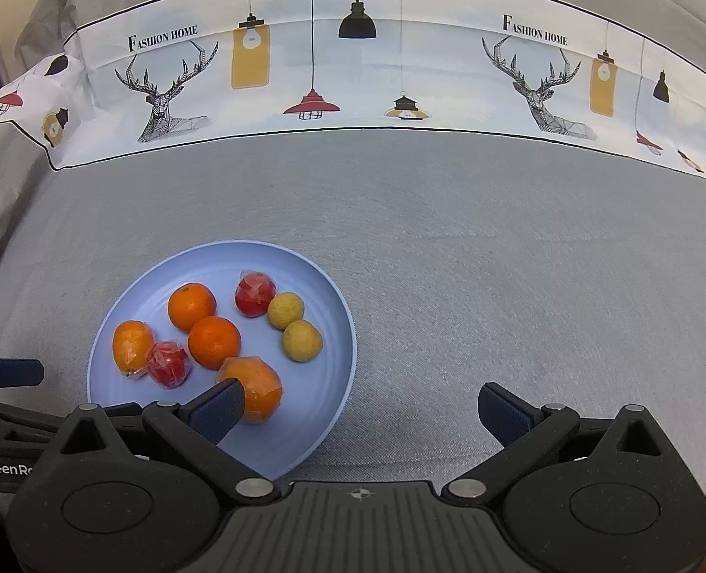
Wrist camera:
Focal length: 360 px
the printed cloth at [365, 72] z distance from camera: 47.9 centimeters
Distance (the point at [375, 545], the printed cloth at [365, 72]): 56.5 centimeters
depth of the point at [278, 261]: 27.7 centimeters
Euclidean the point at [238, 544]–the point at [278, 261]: 24.5 centimeters
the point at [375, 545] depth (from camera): 4.3 centimeters
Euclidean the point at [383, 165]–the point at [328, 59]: 23.8 centimeters
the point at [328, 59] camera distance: 47.1 centimeters
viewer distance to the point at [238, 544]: 4.2 centimeters
